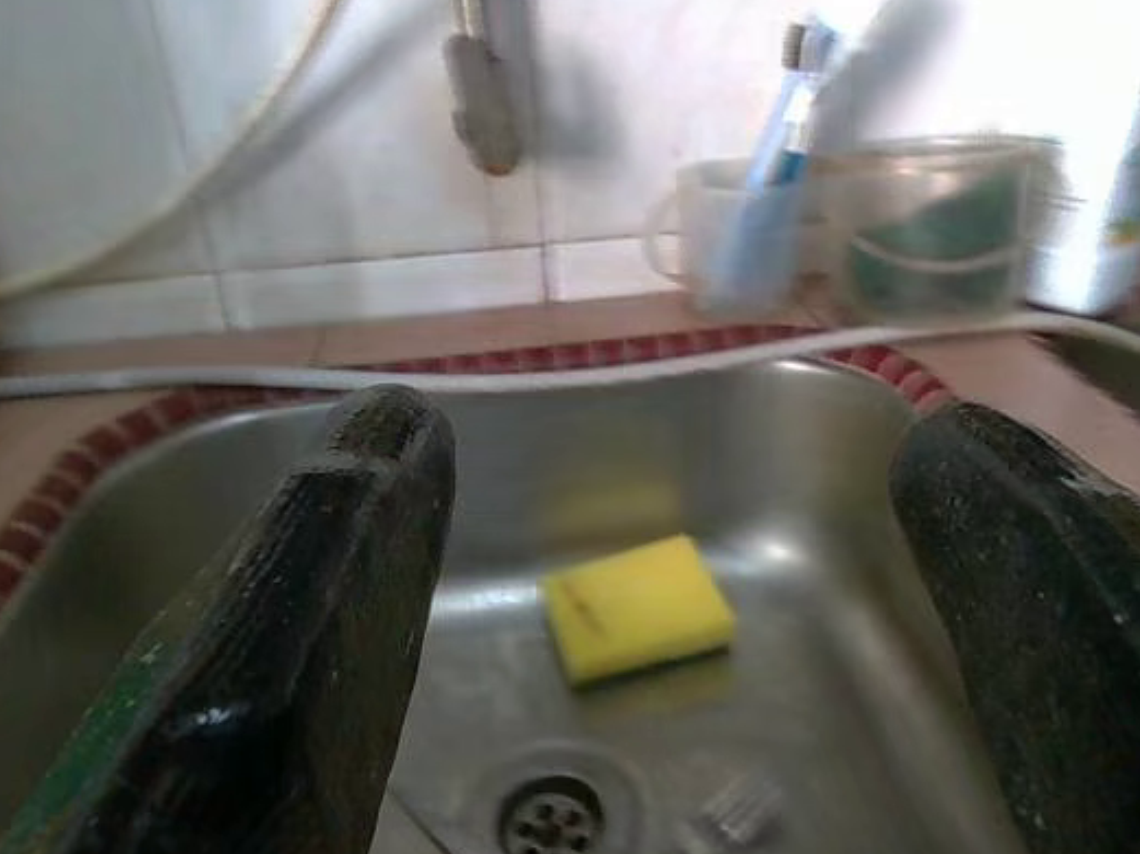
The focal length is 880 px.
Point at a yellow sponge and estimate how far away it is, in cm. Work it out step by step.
Pixel: (633, 609)
Opposite edges: (556, 634), (715, 586)
Size in the image = sqrt((715 - 556)^2 + (634 - 586)^2) = 166 px
Actual size: about 9.4 cm
Depth = focal length * actual size / size in the image = 880 * 9.4 / 166 = 49.8 cm
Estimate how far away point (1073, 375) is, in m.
0.435
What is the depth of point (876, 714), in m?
0.442
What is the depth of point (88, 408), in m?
0.438
